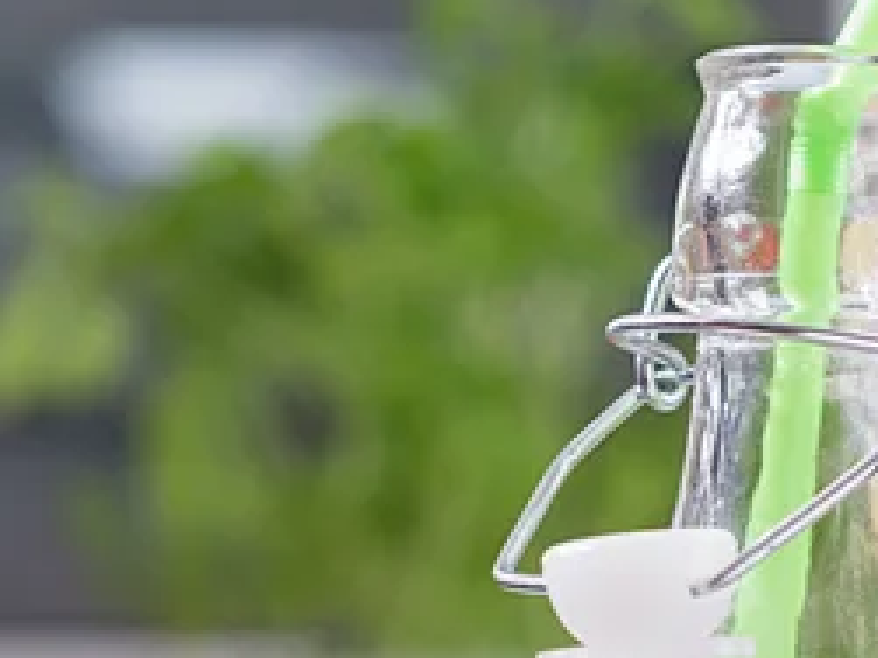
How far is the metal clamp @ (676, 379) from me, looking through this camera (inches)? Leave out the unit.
28.1
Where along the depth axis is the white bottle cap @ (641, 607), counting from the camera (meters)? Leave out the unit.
0.683
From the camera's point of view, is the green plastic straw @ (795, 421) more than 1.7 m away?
Nope
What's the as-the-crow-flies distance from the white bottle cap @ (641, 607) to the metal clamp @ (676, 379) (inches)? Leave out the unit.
1.7
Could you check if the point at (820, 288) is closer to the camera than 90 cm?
Yep
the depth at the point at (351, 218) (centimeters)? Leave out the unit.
162.7
